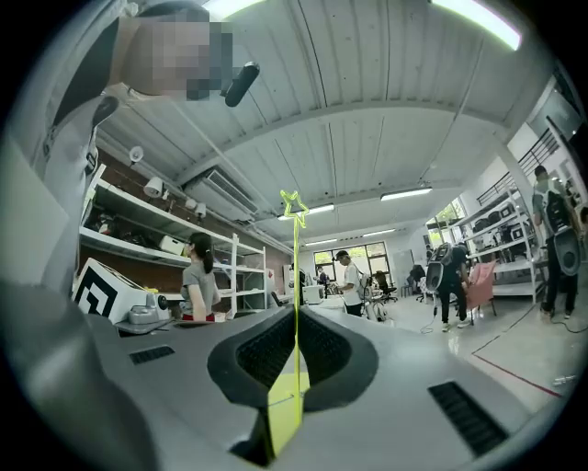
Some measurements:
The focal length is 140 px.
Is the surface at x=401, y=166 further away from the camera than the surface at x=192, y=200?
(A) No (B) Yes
B
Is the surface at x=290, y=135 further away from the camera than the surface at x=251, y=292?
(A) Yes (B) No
B
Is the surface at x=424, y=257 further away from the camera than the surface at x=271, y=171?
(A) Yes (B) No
A
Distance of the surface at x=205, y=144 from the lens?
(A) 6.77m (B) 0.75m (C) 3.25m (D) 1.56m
D
